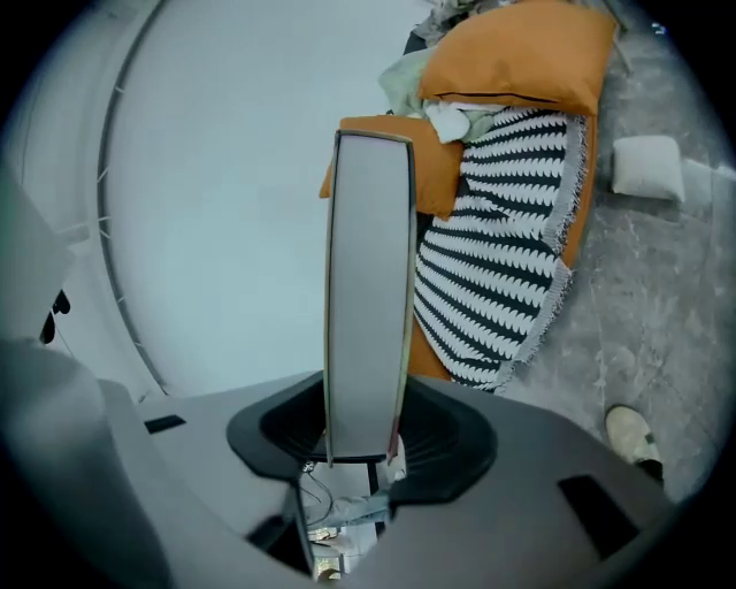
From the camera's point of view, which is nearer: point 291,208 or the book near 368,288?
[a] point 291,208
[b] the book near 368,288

b

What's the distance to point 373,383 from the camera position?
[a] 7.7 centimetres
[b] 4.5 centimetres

a

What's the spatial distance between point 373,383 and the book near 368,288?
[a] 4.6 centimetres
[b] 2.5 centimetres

a

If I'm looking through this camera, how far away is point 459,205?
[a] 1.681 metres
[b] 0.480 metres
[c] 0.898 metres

b

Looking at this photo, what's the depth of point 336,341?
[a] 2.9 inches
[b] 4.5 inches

a

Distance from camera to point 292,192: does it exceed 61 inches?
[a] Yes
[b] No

b

